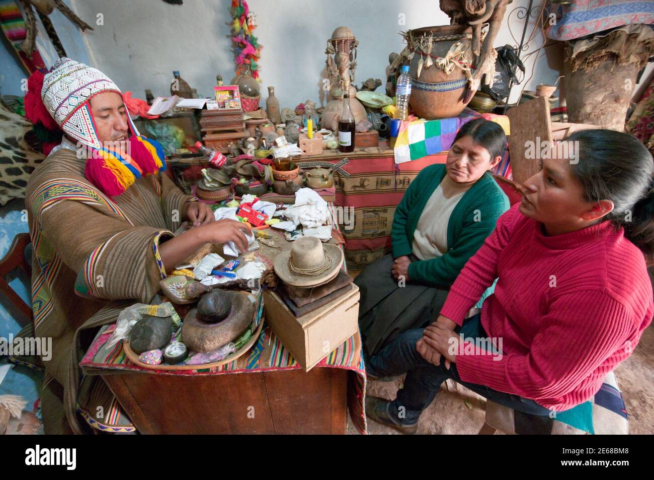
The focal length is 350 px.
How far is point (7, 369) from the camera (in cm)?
108.6
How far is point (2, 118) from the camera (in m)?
1.117
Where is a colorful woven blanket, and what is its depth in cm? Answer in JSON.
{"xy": [248, 363], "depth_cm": 80.2}
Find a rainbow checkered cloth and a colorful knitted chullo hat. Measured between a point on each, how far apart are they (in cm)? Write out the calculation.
Rainbow checkered cloth: pixel (435, 135), depth ≈ 167.8 cm
Colorful knitted chullo hat: pixel (81, 126), depth ≈ 99.0 cm
Gap across the image ≈ 123.9 cm
Depth gap = 167.8 - 99.0 = 68.8 cm
Total distance = √(gap across the image² + depth gap²) = √(123.9² + 68.8²) = 141.7 cm
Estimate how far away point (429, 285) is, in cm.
124.6
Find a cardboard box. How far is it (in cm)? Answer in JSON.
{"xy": [313, 326], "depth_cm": 74.4}
